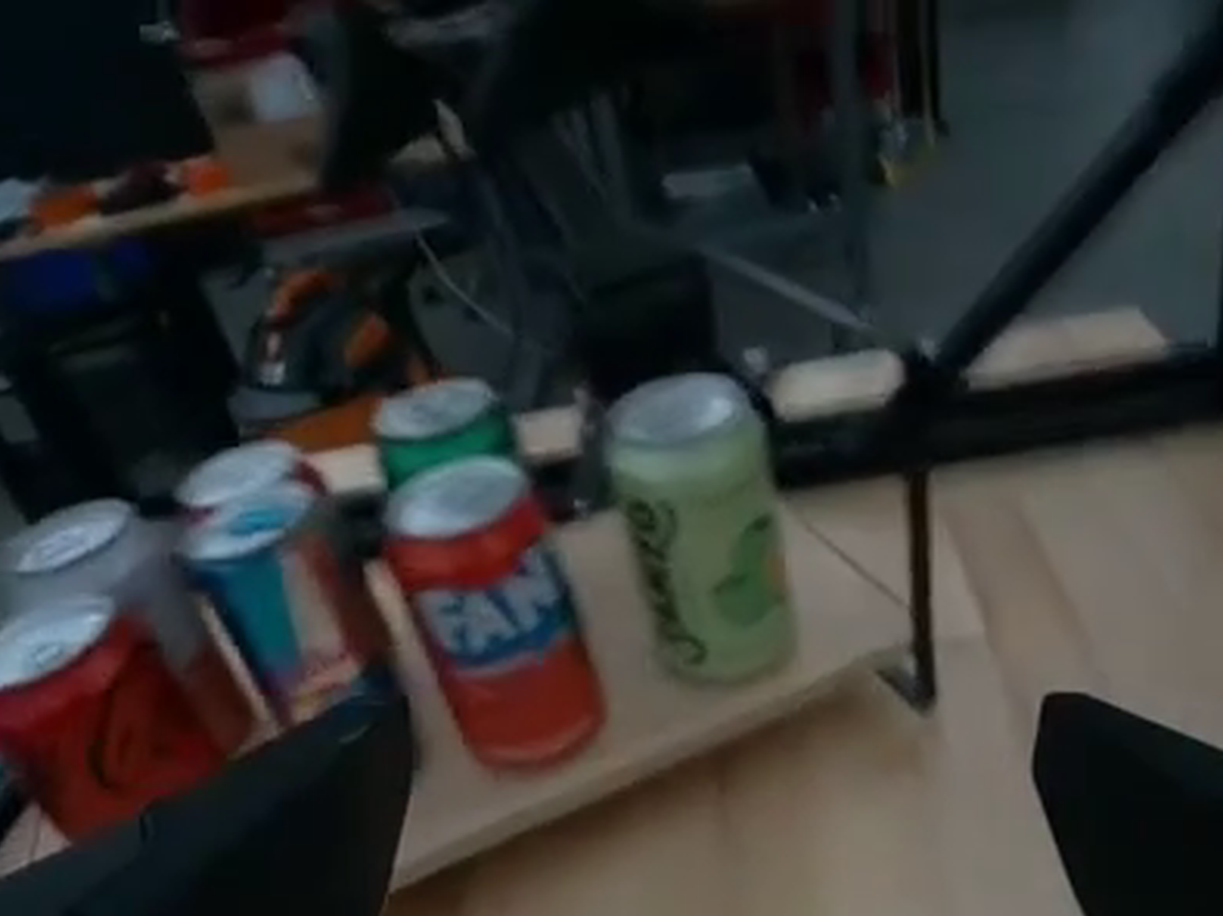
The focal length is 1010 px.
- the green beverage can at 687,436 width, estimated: 0.06 meters
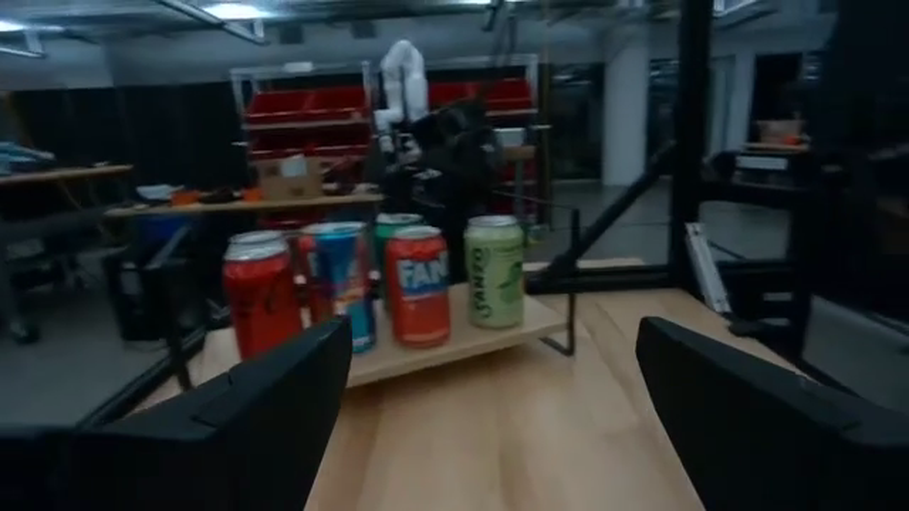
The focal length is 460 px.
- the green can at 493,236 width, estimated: 0.06 meters
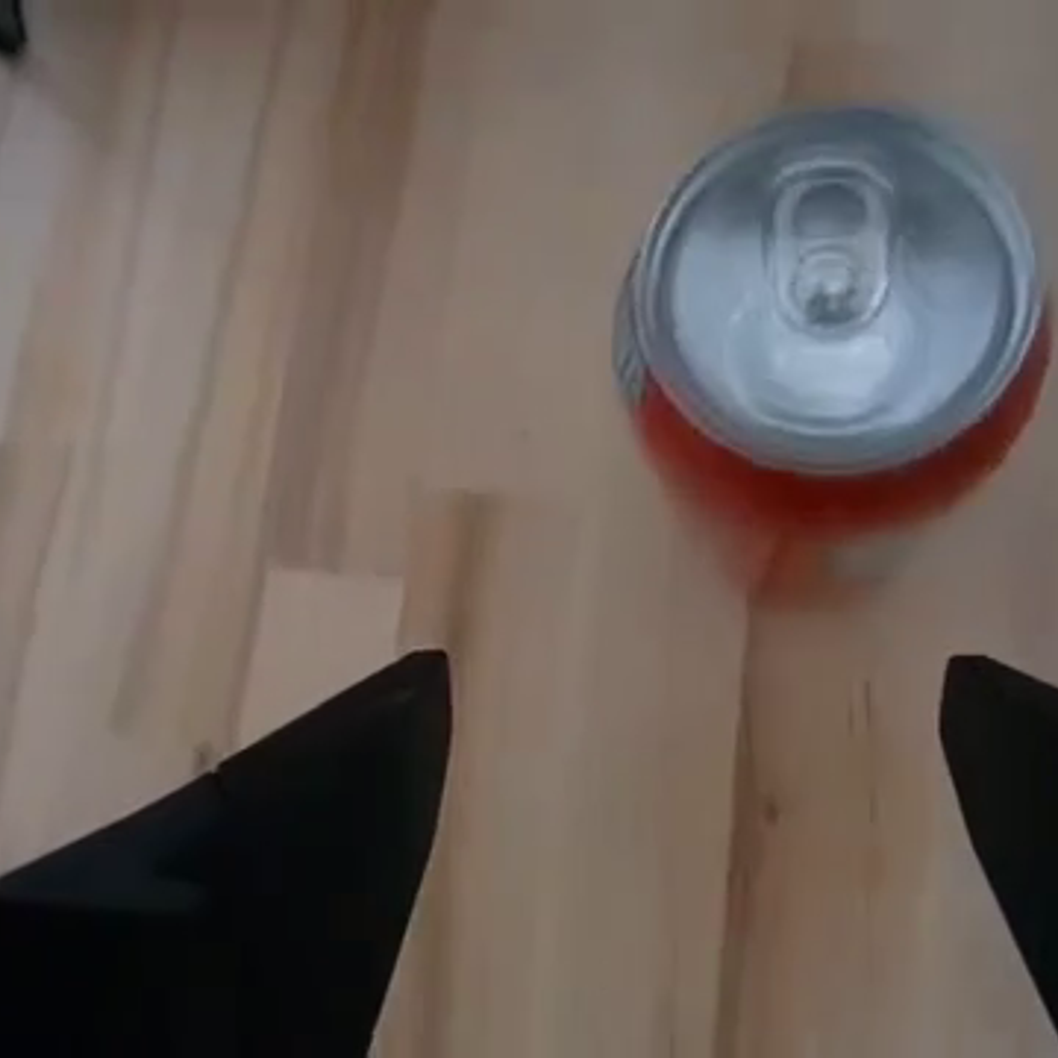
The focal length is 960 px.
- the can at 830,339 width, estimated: 0.06 meters
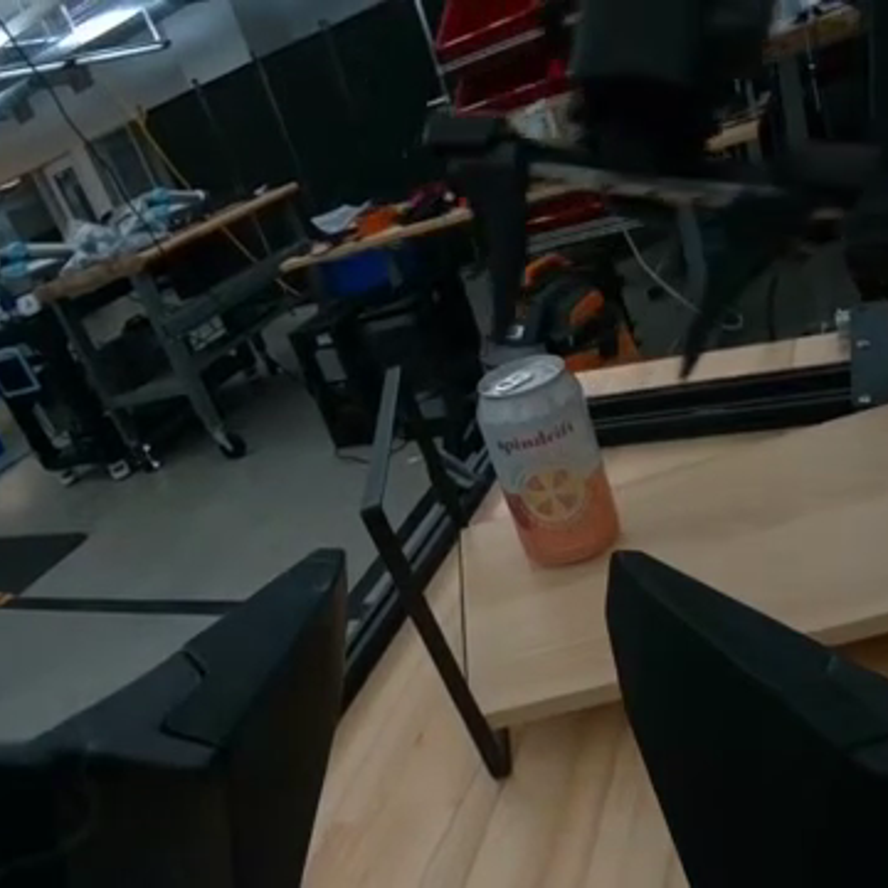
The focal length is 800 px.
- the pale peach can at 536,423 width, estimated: 0.06 meters
